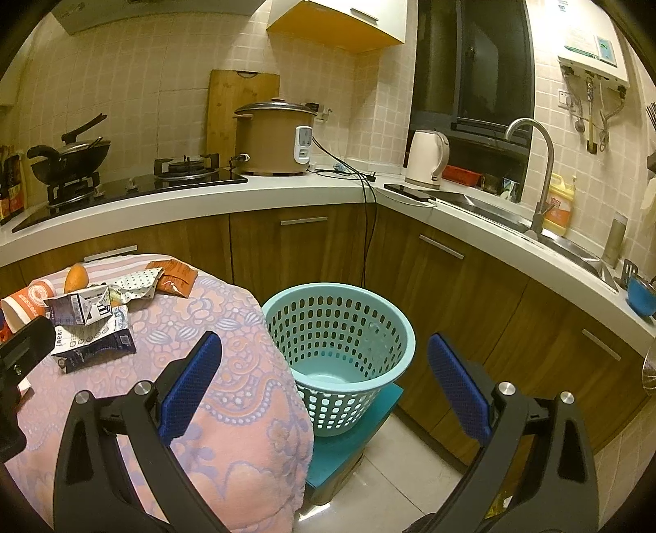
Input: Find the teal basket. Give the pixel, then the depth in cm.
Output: x=340, y=349, 58.1 cm
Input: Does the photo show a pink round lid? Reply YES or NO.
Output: NO
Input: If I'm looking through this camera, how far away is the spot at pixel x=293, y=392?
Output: about 27.0 cm
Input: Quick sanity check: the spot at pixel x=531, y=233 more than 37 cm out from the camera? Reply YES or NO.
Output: YES
